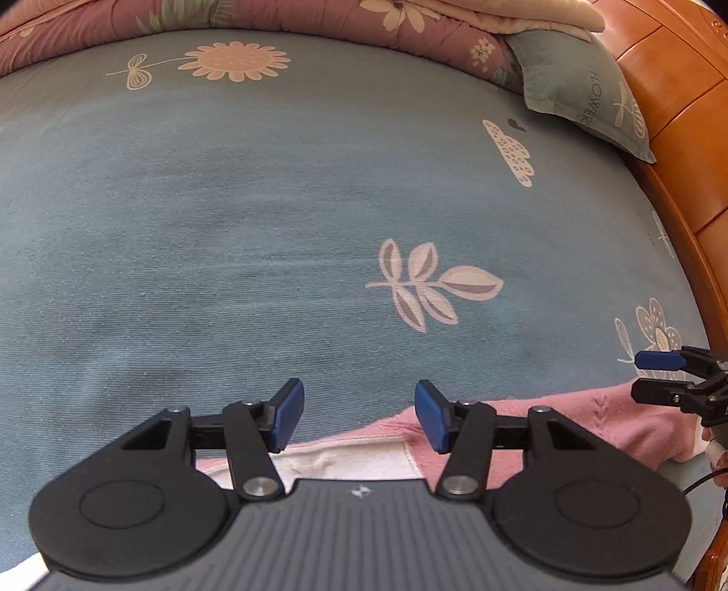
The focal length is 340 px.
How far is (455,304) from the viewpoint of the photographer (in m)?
0.249

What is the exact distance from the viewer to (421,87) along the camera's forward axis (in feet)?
1.266

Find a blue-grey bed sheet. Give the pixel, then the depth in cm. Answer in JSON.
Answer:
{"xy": [228, 227], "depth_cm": 21.7}

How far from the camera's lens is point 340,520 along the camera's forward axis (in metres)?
0.050

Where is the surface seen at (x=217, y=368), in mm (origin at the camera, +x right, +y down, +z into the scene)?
(-82, 36, 182)

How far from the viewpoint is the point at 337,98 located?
0.316m

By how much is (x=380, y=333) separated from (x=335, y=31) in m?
0.462

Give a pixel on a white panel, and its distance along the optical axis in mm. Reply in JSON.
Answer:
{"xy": [346, 462], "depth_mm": 171}

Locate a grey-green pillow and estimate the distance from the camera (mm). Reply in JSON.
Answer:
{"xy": [583, 91], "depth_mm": 430}

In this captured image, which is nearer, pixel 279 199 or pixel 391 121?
pixel 279 199

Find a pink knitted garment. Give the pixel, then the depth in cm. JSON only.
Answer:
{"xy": [580, 410], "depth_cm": 23.3}

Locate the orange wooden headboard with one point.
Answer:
(674, 82)

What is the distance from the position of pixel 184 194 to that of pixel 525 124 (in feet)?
1.662

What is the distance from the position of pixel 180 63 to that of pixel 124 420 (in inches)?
14.72

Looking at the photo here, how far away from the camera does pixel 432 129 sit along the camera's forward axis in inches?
13.41

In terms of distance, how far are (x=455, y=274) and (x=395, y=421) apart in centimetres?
12.8

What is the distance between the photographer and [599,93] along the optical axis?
0.431m

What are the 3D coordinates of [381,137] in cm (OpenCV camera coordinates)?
(2.1, -16.7, 30.6)

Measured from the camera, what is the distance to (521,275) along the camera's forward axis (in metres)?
0.287

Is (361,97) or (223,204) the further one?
(361,97)

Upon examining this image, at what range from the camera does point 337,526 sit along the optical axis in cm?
4.8

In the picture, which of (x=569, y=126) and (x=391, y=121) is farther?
(x=569, y=126)
